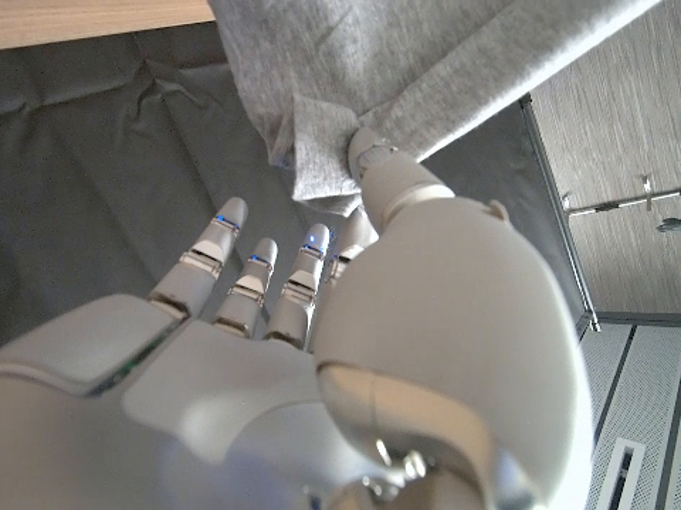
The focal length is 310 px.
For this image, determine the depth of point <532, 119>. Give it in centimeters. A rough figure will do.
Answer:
82 centimeters
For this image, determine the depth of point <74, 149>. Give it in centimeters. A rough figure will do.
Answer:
28 centimeters
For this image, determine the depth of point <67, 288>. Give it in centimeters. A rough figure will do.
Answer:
26 centimeters
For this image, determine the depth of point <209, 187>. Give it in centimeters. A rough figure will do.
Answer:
35 centimeters
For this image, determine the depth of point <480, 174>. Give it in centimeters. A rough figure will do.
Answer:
69 centimeters
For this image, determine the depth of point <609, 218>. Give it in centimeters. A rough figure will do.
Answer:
164 centimeters
